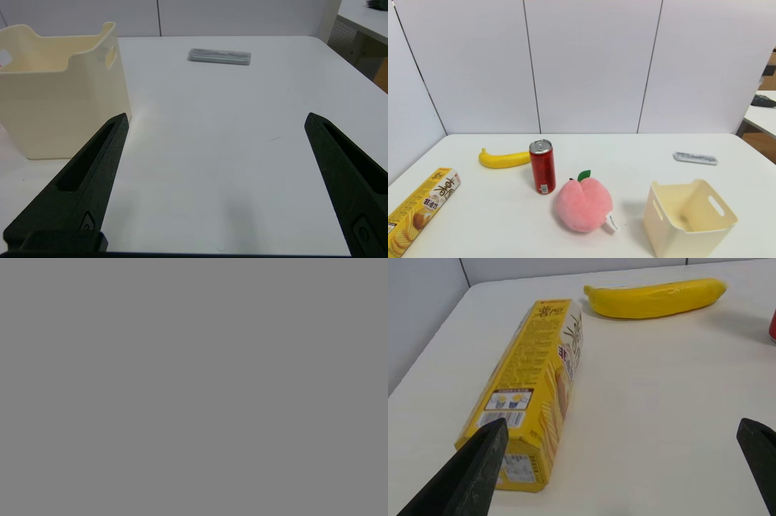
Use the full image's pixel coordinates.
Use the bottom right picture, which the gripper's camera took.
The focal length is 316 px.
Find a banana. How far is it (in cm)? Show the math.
Position in the image: (656, 298)
Endpoints: (589, 303), (721, 295)
Apparent size = sqrt((721 - 589)**2 + (303 - 295)**2) = 132 px
True size ~ 18.1 cm
Distance = focal length * true size / apparent size = 316 * 18.1 / 132 = 43.3 cm
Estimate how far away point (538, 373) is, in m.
0.25
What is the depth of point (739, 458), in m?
0.25
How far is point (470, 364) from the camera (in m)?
0.39
